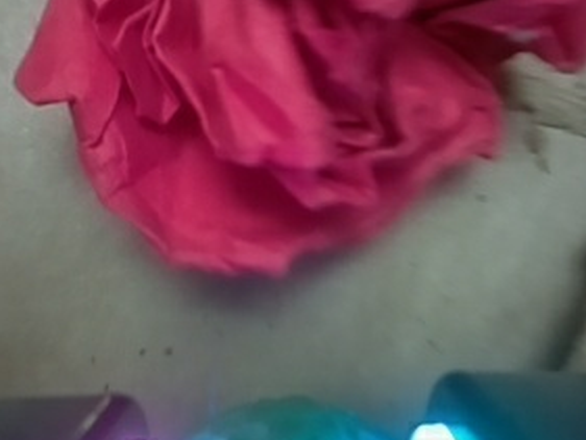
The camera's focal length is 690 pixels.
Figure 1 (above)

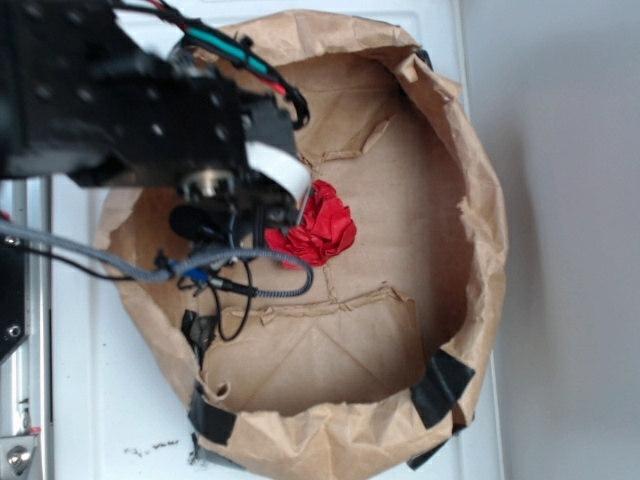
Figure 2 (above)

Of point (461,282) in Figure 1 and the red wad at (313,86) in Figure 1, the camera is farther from point (461,282) in Figure 1.
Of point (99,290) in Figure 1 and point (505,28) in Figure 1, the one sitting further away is point (99,290) in Figure 1.
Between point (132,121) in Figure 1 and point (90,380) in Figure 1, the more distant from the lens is point (90,380) in Figure 1.
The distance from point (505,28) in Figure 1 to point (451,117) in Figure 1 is 0.01m.
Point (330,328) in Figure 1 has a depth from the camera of 0.10m.
